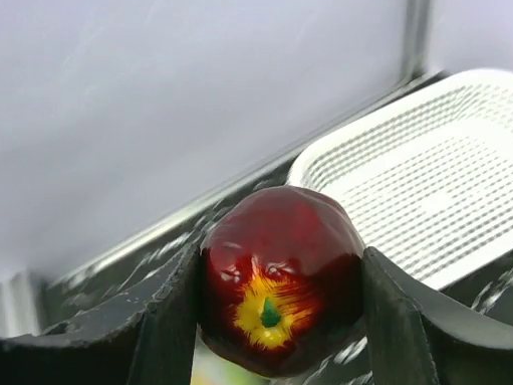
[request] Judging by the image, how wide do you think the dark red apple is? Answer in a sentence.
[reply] The span of the dark red apple from edge to edge is 5.2 cm.
